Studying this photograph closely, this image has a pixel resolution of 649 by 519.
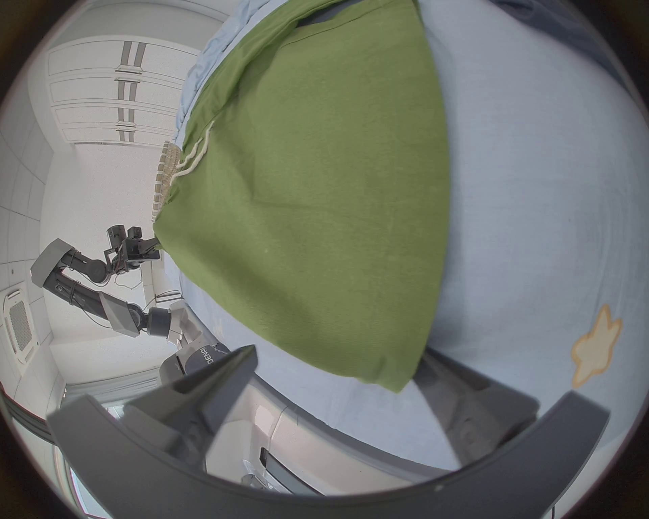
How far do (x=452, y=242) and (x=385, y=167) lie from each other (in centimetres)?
4.3

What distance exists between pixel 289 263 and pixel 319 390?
95mm

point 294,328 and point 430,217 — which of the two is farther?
point 294,328

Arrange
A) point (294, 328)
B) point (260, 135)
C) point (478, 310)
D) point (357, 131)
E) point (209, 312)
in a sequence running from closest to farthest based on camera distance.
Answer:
1. point (478, 310)
2. point (357, 131)
3. point (294, 328)
4. point (260, 135)
5. point (209, 312)

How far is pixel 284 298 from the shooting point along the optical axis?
0.108 metres

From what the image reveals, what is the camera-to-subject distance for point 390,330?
0.243 ft

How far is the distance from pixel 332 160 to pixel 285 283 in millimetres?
78

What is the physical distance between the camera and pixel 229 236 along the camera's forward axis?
0.148 metres

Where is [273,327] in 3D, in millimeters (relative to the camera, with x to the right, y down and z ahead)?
(-30, 41, 101)

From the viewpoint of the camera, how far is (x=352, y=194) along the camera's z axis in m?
0.083

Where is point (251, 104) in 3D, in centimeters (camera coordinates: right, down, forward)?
(-7.2, -15.5, 13.1)

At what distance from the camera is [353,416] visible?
0.304ft

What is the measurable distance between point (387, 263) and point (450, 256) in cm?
2.6

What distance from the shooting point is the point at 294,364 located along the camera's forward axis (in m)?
0.123

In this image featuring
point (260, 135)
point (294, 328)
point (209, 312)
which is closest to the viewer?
point (294, 328)

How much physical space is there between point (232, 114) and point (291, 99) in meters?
0.123

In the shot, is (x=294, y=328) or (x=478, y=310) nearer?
(x=478, y=310)

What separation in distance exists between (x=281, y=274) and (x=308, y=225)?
36mm

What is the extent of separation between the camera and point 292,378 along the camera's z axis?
12.7cm

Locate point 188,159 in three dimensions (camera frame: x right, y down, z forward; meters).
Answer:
(-0.251, -0.186, 0.247)

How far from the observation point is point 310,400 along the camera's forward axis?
0.117 metres

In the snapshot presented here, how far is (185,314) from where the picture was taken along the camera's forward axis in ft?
1.243
